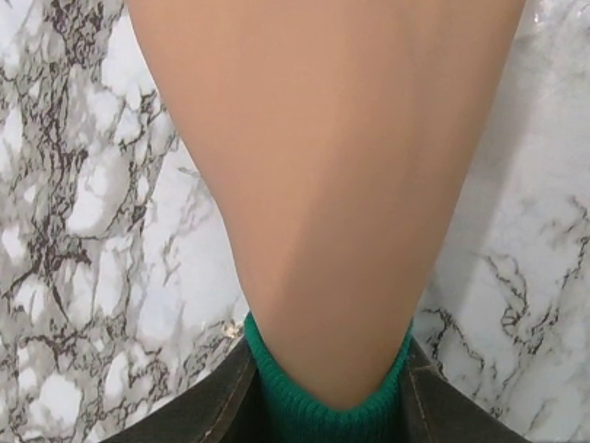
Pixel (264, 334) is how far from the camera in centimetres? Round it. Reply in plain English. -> The depth is 12 centimetres.
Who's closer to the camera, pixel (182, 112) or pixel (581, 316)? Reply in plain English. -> It looks like pixel (182, 112) is nearer.
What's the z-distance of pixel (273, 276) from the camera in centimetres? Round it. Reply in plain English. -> 11 centimetres or so.
